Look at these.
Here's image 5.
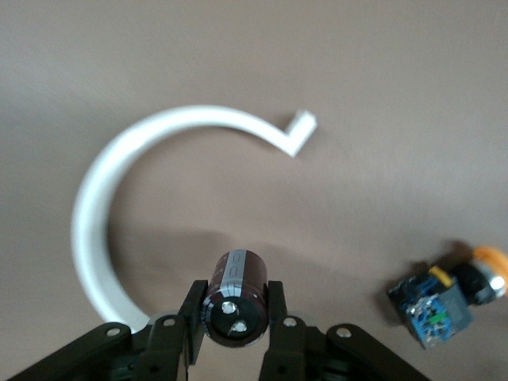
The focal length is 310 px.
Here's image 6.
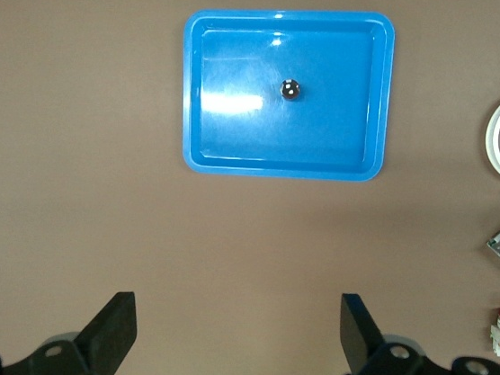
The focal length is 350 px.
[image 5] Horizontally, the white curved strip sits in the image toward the left.
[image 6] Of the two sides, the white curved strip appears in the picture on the right.
